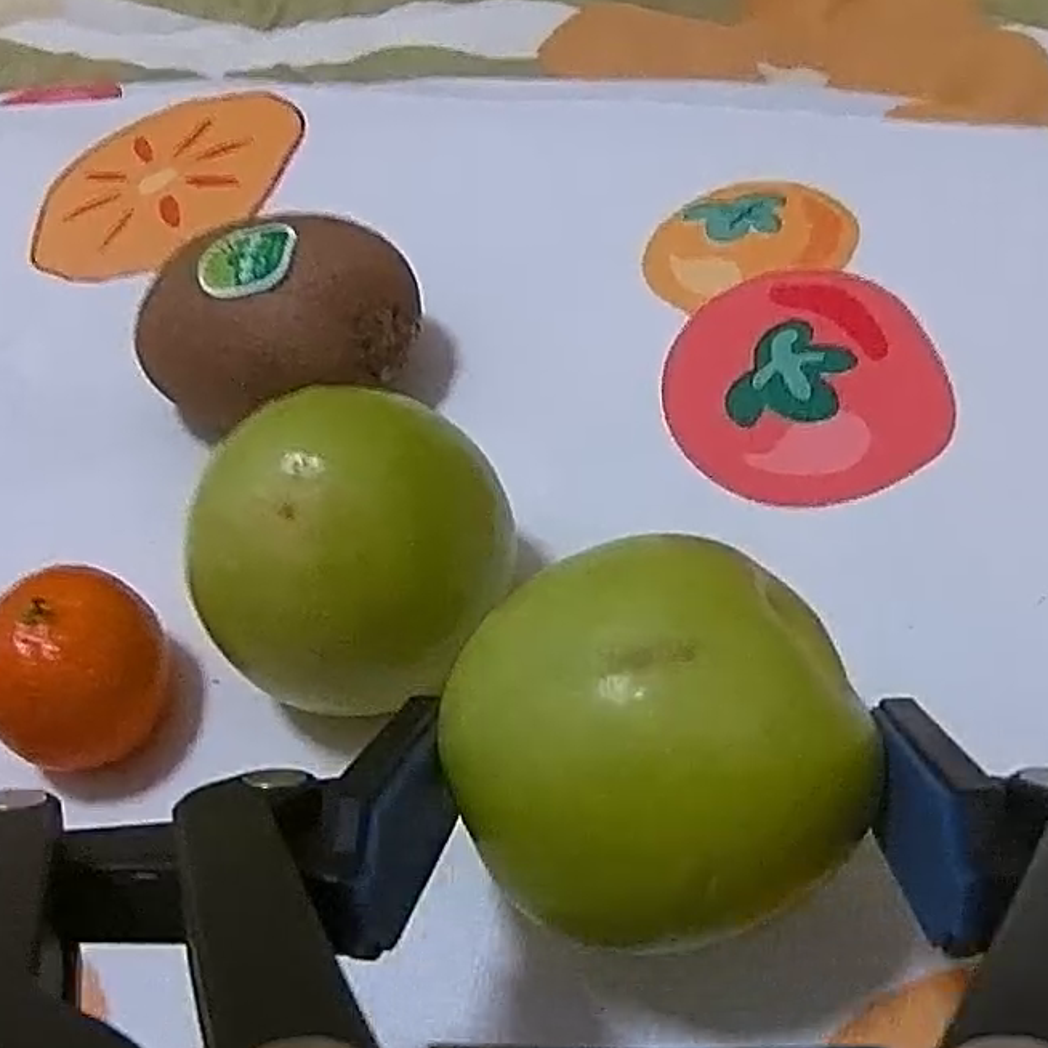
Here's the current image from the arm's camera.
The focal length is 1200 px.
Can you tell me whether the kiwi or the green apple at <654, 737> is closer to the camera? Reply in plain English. Measured from the camera, the closer of the kiwi and the green apple at <654, 737> is the green apple.
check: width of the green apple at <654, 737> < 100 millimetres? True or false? true
